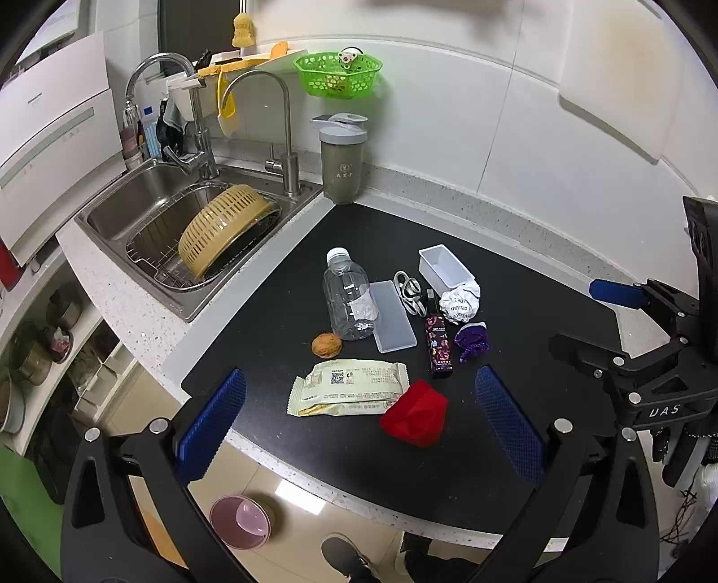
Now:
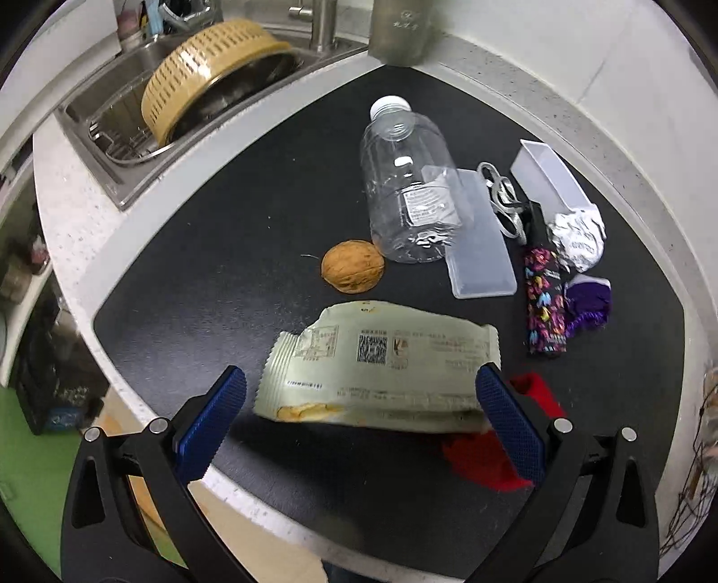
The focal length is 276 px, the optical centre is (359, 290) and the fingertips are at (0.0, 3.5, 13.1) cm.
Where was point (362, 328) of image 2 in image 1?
[332, 370]
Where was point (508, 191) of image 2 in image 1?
[414, 285]
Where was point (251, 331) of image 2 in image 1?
[282, 381]
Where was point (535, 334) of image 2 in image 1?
[431, 363]
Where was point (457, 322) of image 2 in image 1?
[377, 362]
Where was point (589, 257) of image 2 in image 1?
[465, 313]
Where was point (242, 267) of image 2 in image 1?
[272, 352]
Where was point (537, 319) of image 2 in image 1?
[431, 355]
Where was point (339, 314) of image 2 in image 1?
[321, 366]
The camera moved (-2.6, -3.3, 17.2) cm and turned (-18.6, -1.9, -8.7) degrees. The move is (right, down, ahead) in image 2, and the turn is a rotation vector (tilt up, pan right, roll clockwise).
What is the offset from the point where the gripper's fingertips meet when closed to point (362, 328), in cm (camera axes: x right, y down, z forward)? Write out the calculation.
In image 1: (332, 370)
Lens distortion: too large to triangulate
Depth ≈ 13.2 cm
Right of the camera = (x − centre x) × depth ÷ focal length = (362 − 359) × 13.2 ÷ 276 = 0.1 cm
Down from the camera = (y − centre y) × depth ÷ focal length = (328 − 290) × 13.2 ÷ 276 = 1.8 cm
From the fingertips = (right, down, depth) − fingertips = (0.1, 1.8, 13.2) − (0.0, 3.5, 13.1) = (0.1, -1.7, 0.1) cm
Between the fingers? maybe
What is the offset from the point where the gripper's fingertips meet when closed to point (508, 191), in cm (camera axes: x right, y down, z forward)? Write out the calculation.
In image 1: (414, 285)
Lens distortion: too large to triangulate
Depth ≈ 20.7 cm
Right of the camera ≈ 13.2 cm
Down from the camera ≈ -8.7 cm
From the fingertips = (right, down, depth) − fingertips = (13.2, -8.7, 20.7) − (0.0, 3.5, 13.1) = (13.2, -12.2, 7.6) cm
Between the fingers? no
